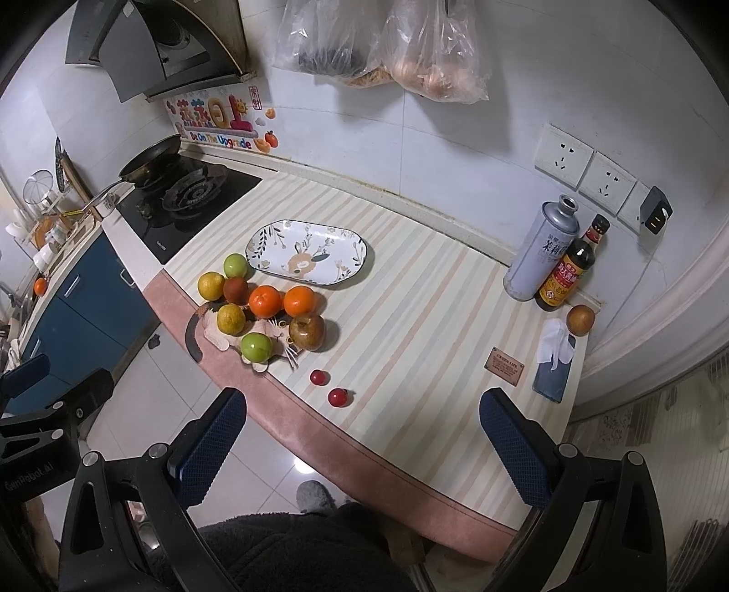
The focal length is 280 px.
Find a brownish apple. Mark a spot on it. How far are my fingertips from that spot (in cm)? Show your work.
Where the fingertips would meet: pixel (365, 387), depth ≈ 12.9 cm
Brownish apple: pixel (306, 331), depth ≈ 45.1 cm
Forward = object depth − fingertip depth = 45.1 − 12.9 = 32.2 cm
Right of the fingertips ≈ -9.2 cm
Down from the fingertips ≈ -0.1 cm
Total distance = √(forward² + right² + down²) = √(32.2² + (-9.2)² + (-0.1)²) = 33.5 cm
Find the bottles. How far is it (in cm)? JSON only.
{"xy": [565, 273], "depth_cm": 41.9}
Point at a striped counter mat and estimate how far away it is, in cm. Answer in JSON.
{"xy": [410, 292], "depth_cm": 54.7}
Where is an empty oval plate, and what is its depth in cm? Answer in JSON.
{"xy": [310, 257], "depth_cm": 59.1}
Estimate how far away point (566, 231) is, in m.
0.35
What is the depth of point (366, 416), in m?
0.43
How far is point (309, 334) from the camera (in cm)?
45.0
